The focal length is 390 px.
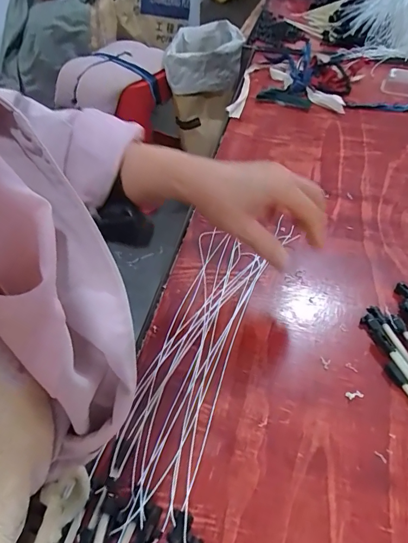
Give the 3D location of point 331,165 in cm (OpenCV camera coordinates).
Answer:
(21.3, -17.7, 65.4)

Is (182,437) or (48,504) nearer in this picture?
(48,504)

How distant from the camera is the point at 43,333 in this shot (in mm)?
179

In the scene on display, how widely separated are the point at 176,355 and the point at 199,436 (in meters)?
0.08

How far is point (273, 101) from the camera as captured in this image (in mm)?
790

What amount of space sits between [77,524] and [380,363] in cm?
29.8

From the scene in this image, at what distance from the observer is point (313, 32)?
1.19 metres

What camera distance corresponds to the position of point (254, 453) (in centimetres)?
32.4

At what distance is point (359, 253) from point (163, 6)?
247.8 cm

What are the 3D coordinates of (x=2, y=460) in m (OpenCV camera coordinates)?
(-0.094, 0.088, 0.183)

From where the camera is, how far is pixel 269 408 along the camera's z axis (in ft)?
1.15

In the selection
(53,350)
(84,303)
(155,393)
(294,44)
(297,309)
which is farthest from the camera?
(294,44)

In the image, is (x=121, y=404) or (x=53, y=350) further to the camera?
(x=121, y=404)

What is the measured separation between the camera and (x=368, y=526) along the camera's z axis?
291 mm

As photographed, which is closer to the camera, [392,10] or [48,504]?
[48,504]

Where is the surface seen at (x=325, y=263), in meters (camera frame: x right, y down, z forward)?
(0.152, -0.010, 0.488)

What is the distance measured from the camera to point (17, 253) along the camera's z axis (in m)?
0.19

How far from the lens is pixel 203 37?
148.4cm

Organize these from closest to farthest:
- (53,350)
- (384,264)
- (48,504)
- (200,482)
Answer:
(53,350) < (48,504) < (200,482) < (384,264)

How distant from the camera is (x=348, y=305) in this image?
1.418 feet

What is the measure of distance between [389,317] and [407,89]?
0.67 m

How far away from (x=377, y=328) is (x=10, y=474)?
353 millimetres

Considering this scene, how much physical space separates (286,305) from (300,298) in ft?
0.06
